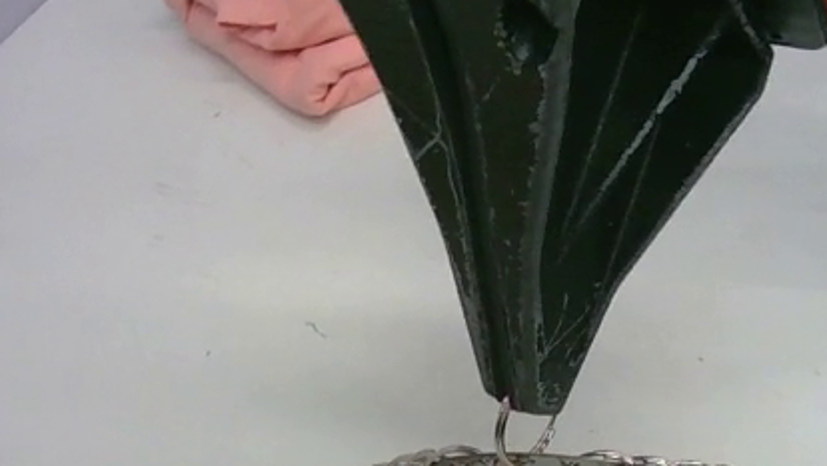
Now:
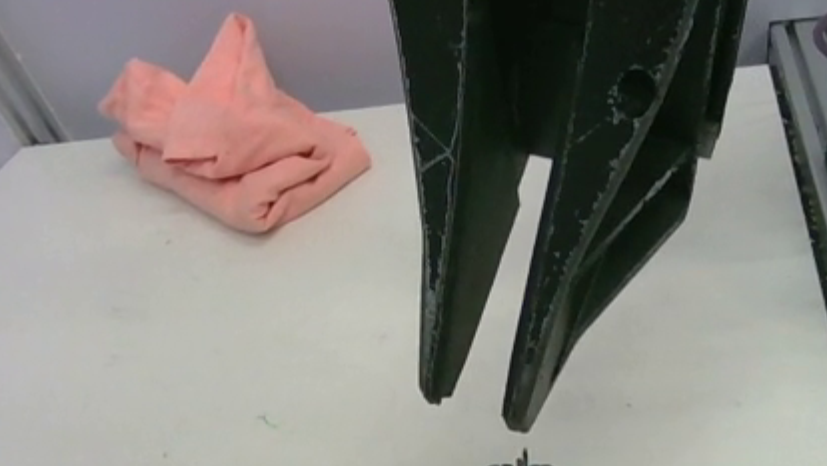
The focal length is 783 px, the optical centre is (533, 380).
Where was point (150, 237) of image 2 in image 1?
[198, 106]
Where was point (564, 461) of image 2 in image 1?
[627, 411]
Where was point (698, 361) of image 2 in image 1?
[778, 319]
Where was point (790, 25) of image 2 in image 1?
out of view
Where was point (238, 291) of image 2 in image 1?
[290, 179]
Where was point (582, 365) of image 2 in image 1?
[653, 308]
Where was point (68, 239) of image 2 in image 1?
[111, 98]
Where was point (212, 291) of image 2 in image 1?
[263, 175]
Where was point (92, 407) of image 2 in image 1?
[134, 290]
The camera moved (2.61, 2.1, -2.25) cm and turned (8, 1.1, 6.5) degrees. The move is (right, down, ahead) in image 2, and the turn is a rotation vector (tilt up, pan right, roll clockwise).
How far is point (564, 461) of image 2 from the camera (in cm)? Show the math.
Match in image 1: (627, 411)
Lens distortion: small
Corrected for the turn = (627, 411) rotated by (-8, -1.1, -6.5) degrees = (622, 511)
Disparity in x = 622 - 564 = 58 px
Pixels from centre = 622 - 533 = 89 px
Depth = (focal length · move right - pixels from centre · move ahead) / disparity = (783 · 2.61 - 89 · (-2.25)) / 58 = (2043.63 - (-200.25)) / 58 = 2243.88 / 58 = 38.7 cm
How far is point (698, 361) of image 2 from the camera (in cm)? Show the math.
Match in image 1: (778, 319)
Lens distortion: small
Corrected for the turn = (778, 319) rotated by (-8, -1.1, -6.5) degrees = (759, 402)
Disparity in x = 759 - 698 = 61 px
Pixels from centre = 759 - 533 = 226 px
Depth = (focal length · move right - pixels from centre · move ahead) / disparity = (783 · 2.61 - 226 · (-2.25)) / 61 = (2043.63 - (-508.5)) / 61 = 2552.13 / 61 = 41.8 cm
